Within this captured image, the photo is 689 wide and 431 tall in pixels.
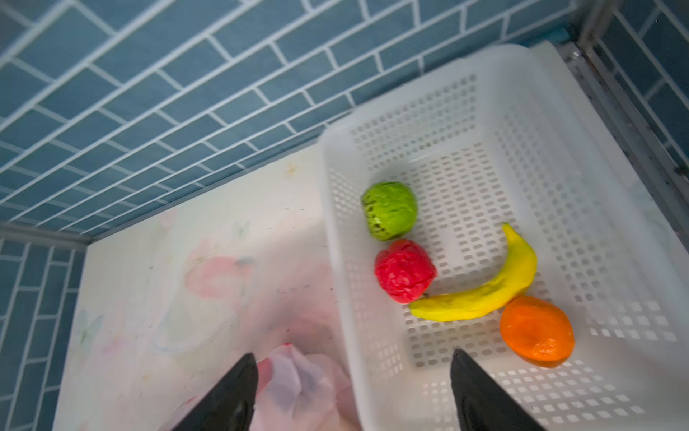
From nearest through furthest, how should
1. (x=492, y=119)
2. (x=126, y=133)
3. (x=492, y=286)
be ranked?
(x=492, y=286)
(x=492, y=119)
(x=126, y=133)

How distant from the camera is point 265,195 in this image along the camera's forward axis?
48.9cm

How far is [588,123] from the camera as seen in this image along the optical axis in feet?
1.048

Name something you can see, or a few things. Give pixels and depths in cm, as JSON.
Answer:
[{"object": "green fruit", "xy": [389, 210], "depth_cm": 31.0}, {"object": "banana", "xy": [484, 295], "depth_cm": 27.7}, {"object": "white basket", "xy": [335, 223], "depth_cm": 29.5}, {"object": "orange", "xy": [536, 330], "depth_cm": 23.6}, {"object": "strawberry", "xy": [404, 270], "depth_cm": 28.1}]

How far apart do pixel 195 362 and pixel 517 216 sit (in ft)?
1.884

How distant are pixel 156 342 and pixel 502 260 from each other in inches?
25.23

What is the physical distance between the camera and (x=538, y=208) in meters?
0.286

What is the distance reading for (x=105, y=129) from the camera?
409mm

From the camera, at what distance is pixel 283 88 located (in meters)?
0.401

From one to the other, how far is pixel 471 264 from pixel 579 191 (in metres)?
0.132

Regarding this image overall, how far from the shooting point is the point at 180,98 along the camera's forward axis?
386 mm

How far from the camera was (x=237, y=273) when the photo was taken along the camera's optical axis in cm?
46.1

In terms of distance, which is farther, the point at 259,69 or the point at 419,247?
the point at 259,69

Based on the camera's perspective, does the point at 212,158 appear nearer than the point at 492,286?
No

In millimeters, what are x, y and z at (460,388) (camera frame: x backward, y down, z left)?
(-84, 53, -39)

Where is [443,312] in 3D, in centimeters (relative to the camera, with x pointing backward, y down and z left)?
(-28.5, 9.8, -11.4)

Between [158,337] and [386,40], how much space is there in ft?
2.160

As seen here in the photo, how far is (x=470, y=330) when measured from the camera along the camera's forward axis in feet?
0.981
